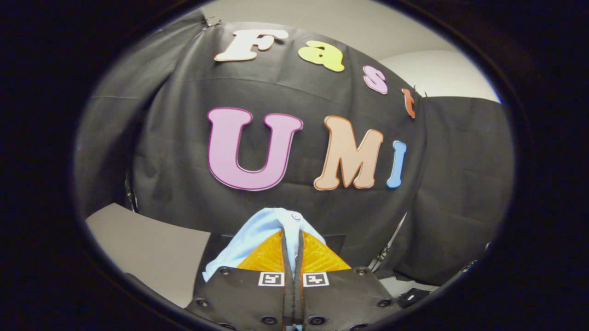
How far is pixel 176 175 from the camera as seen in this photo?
396 mm

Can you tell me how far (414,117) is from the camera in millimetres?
675

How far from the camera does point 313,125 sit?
1.576ft

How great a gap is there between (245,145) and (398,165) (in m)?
0.704

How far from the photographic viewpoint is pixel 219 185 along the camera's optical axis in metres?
0.444

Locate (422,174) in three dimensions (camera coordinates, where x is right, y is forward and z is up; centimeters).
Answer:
(83.6, 75.0, -2.7)

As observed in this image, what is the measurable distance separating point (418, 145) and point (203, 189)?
113.4 cm

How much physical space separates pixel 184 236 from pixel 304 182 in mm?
407

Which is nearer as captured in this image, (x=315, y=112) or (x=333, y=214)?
(x=315, y=112)

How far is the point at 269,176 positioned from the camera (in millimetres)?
477

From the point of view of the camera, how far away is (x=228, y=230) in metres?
0.473

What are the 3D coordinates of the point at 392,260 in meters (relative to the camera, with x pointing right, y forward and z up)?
(0.734, 0.784, -0.795)

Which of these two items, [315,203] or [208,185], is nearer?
[208,185]

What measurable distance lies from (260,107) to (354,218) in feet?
2.048

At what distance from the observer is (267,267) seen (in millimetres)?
73

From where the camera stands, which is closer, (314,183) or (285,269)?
(285,269)

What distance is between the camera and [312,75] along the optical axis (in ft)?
1.476
